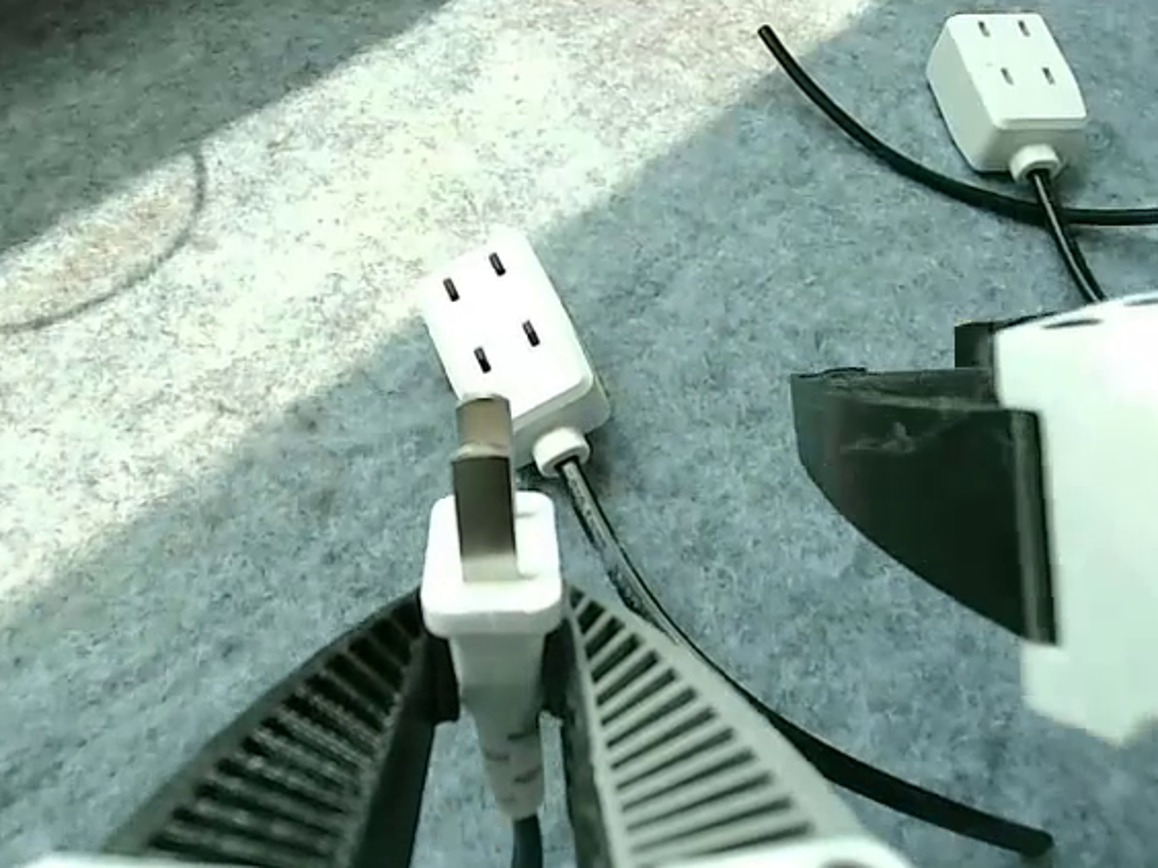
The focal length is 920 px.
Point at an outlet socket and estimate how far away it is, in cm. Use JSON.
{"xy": [514, 341], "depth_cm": 20.1}
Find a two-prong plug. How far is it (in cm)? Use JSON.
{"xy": [487, 559], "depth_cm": 10.3}
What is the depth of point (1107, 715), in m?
0.088
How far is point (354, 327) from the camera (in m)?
0.233
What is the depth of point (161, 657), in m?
0.185
